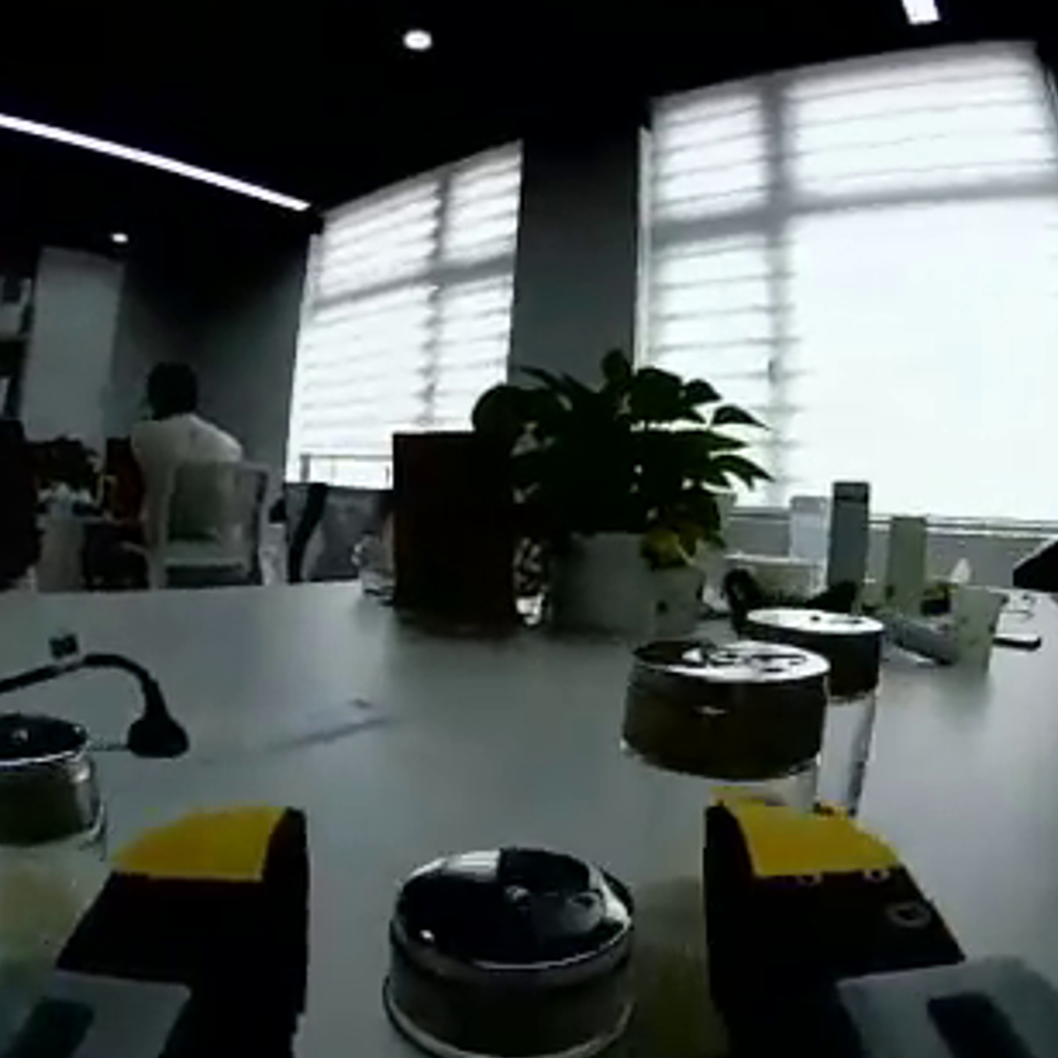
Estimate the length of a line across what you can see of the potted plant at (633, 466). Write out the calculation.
Real span ≈ 31.9 cm
Endpoints: (600, 384), (691, 611)
Span in the image = √((691 - 600)² + (611 - 384)²) = 245 px
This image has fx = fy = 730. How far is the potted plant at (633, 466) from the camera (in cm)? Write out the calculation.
Depth = focal length × real span / span in the image = 730 × 31.9 / 245 = 95.0 cm
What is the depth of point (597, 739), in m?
0.474
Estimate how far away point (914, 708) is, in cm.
53.8
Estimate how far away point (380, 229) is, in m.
3.925
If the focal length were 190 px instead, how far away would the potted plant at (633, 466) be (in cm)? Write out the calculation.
Depth = focal length × real span / span in the image = 190 × 31.9 / 245 = 24.7 cm
